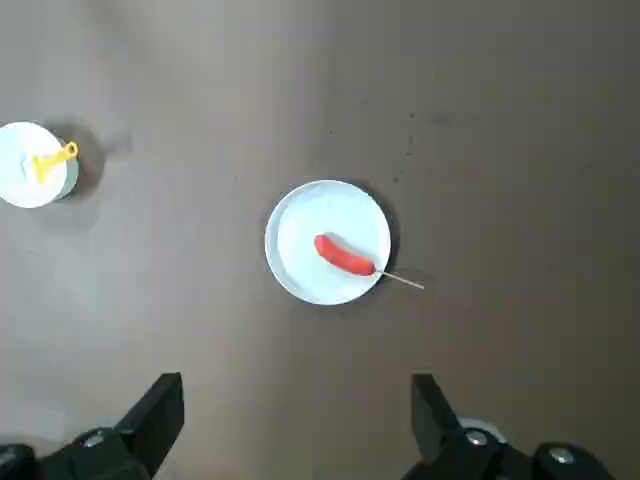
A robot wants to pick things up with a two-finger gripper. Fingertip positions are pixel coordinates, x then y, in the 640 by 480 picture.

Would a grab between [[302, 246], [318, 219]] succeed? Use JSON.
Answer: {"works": false, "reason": "misses"}

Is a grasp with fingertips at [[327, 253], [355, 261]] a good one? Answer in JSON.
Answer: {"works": false, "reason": "too_narrow"}

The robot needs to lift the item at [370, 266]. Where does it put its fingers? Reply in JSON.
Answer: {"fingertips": [[334, 271], [350, 244]]}

